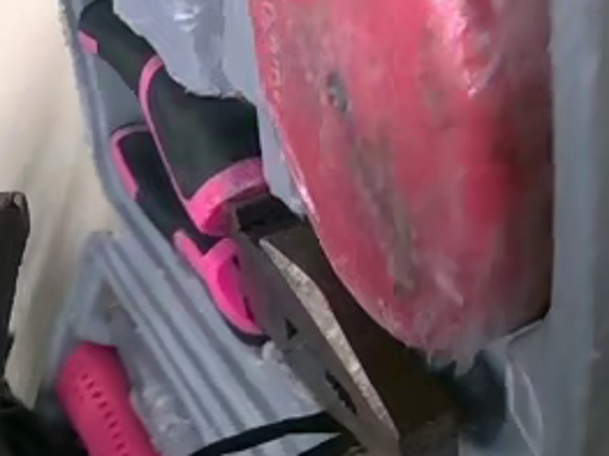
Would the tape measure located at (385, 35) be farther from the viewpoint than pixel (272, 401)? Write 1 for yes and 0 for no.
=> 0
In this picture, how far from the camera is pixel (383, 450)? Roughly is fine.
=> ~12 centimeters
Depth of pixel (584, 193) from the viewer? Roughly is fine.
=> ~6 centimeters
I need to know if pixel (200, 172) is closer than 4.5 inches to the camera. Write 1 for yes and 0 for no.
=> 0
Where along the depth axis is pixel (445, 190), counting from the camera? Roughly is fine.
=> ~8 centimeters
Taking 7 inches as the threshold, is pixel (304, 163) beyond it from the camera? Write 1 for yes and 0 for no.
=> 0
